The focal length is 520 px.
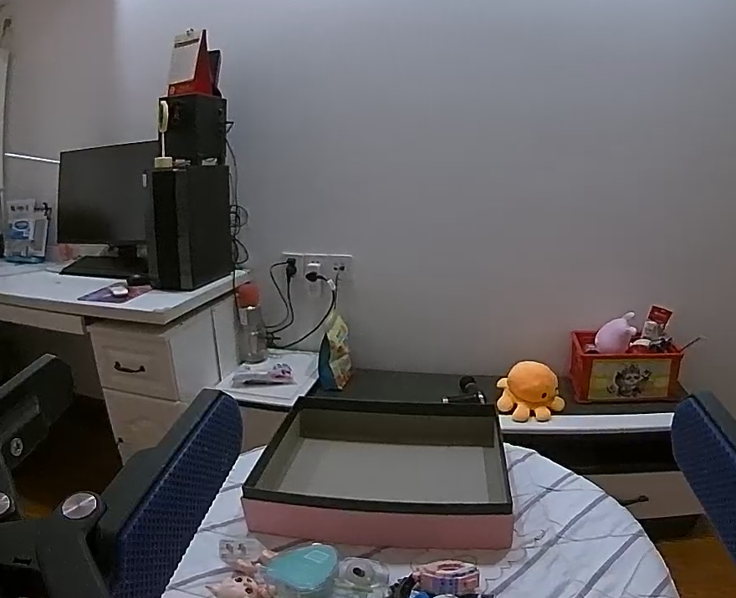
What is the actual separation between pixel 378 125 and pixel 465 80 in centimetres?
31.0

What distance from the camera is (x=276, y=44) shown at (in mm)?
1586

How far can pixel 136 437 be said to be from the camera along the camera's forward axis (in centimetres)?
141.9

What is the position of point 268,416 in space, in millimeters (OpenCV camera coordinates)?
(-292, 338, 1441)

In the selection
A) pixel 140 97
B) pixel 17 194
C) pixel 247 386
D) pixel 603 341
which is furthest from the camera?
pixel 17 194

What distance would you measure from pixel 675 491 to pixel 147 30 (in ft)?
7.904

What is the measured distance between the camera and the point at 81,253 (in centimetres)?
191.7

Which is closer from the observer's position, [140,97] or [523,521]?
[523,521]

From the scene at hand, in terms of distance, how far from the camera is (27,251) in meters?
1.982

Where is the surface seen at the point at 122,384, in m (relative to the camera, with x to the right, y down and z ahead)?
(-0.720, 0.257, 1.373)

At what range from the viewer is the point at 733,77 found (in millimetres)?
1258

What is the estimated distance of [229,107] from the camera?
1.673 metres

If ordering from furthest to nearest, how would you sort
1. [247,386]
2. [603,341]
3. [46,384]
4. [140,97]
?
[140,97] → [247,386] → [603,341] → [46,384]

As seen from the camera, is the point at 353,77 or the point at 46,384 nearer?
the point at 46,384

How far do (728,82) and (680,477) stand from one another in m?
1.269

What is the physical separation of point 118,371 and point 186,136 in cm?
71.1

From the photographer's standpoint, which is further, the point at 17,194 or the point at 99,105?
the point at 17,194

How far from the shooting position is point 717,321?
1457 mm

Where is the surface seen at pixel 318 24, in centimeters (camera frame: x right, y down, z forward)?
(-19.3, -89.7, 153.9)

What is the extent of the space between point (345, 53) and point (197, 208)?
0.681m

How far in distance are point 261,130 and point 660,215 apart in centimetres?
134.9

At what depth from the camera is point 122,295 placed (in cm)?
140.8

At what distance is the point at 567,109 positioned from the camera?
1.425 m
